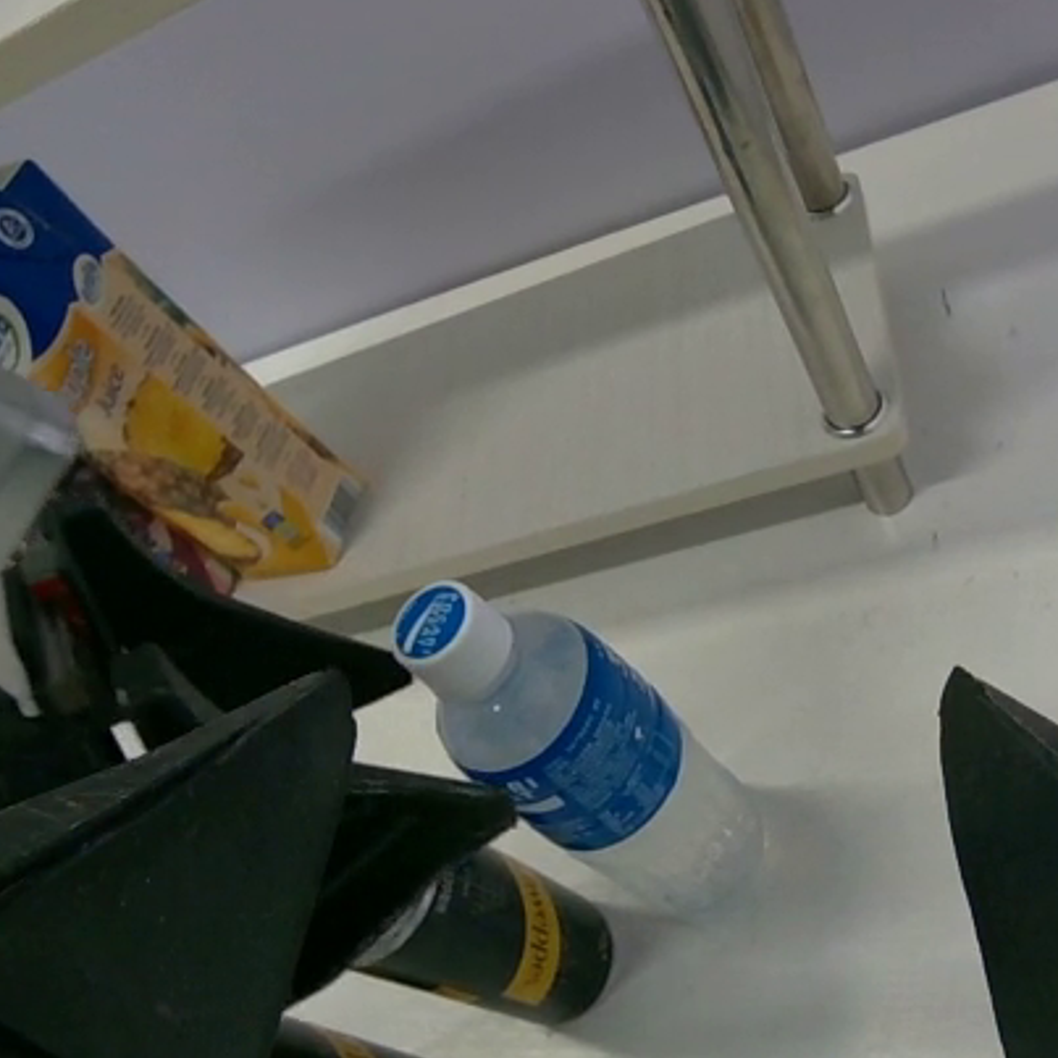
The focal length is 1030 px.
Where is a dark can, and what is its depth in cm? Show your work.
Location: (494, 935)
Endpoints: (473, 1001), (513, 863)
Size in pixels = √((513 − 473)² + (1001 − 863)²) = 144 px
Real size ≈ 5.1 cm
Depth = focal length × real size / size in pixels = 1030 × 5.1 / 144 = 36.5 cm
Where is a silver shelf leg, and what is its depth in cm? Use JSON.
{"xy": [775, 219], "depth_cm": 37.6}
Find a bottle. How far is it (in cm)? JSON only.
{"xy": [542, 712], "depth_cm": 31.9}
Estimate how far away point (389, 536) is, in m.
0.557
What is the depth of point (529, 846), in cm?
49.4
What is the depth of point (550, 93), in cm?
65.6
